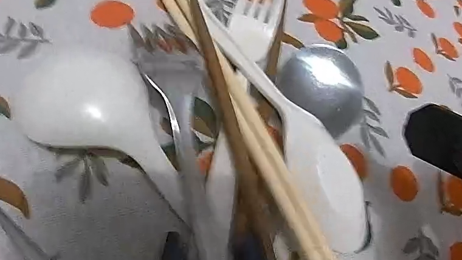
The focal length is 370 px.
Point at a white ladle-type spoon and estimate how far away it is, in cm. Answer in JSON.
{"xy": [81, 97], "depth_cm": 12.8}
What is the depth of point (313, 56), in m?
0.162
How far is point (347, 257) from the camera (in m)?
0.145
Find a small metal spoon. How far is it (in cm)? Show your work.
Pixel: (321, 78)
Edge pixels: (291, 54), (362, 114)
Size in the image = sqrt((362 - 291)**2 + (114 - 54)**2) = 93 px
Physical size ~ 4.3 cm
Depth = focal length * physical size / size in the image = 370 * 4.3 / 93 = 17.1 cm
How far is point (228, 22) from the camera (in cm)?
19.0
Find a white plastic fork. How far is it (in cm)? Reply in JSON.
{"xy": [256, 15], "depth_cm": 19.8}
